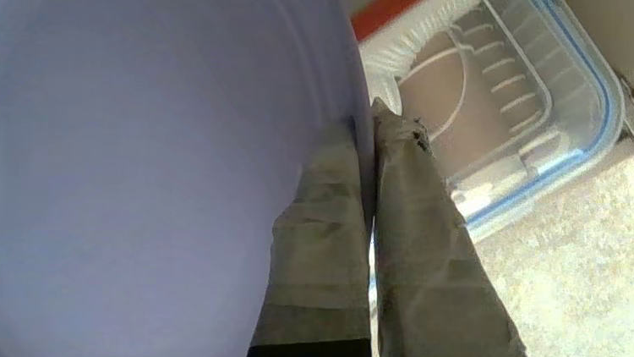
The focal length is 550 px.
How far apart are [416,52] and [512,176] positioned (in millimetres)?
138

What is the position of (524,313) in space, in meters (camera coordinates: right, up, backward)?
(0.244, -0.159, -0.641)

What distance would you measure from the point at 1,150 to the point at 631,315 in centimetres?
63.3

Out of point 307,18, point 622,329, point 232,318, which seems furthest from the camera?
point 622,329

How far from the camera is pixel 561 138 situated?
13.18 inches

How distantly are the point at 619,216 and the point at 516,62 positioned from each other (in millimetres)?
332

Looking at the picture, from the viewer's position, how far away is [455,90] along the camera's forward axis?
15.32 inches

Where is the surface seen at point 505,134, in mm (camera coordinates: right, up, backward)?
(122, 28, -350)

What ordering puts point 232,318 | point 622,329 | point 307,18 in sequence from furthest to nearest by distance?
point 622,329 > point 232,318 > point 307,18

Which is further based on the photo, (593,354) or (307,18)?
(593,354)

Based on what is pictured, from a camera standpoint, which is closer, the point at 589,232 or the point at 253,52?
the point at 253,52

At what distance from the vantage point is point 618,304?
1.985 ft

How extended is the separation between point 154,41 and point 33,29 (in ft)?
0.168

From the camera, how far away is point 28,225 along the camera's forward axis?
0.204 m

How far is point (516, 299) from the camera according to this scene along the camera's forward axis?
2.116 ft

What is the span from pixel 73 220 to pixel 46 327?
40 millimetres

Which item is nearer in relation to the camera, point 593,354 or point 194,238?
point 194,238

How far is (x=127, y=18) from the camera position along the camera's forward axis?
7.18 inches

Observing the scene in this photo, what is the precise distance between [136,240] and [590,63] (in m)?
0.287

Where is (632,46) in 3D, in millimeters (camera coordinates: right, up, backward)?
(203, 85, -343)

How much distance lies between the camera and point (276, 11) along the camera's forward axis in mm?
151

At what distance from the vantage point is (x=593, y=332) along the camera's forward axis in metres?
0.614

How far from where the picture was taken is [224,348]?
0.572 feet
